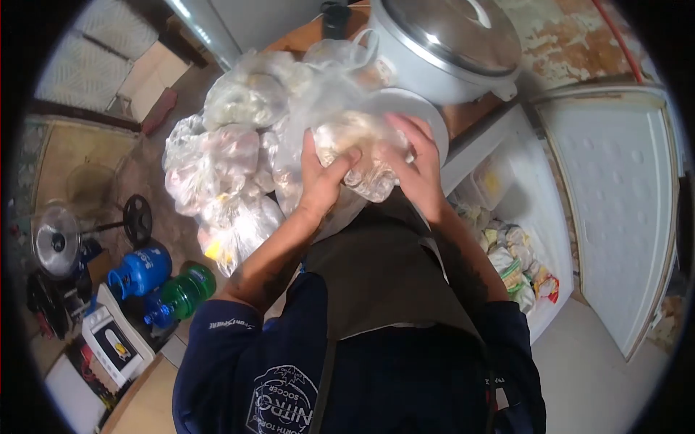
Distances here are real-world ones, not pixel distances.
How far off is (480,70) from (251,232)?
673 mm

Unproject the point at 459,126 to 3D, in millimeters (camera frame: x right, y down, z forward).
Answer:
(360, -339, 633)

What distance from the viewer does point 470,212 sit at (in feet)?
3.451

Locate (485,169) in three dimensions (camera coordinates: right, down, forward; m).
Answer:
(0.525, -0.228, 0.749)

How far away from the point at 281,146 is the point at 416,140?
0.348m

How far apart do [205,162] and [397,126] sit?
378mm

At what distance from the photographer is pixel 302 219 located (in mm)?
327

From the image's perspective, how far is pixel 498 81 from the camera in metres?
0.378

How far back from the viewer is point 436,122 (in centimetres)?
52.6

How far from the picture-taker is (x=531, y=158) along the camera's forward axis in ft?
2.218

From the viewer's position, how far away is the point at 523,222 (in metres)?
0.985

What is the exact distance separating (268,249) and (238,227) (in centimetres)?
22.6

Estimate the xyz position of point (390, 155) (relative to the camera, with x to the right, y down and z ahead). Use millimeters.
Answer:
(54, -101, 299)

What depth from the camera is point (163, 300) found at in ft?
3.300

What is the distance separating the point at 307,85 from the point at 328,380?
57.5 cm

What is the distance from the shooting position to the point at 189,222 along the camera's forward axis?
1.335 meters

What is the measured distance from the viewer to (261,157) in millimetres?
523

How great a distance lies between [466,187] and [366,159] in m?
0.644
